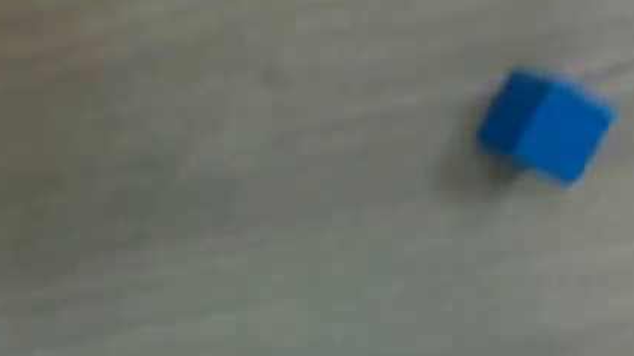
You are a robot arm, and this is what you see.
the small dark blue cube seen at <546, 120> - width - 36 mm.
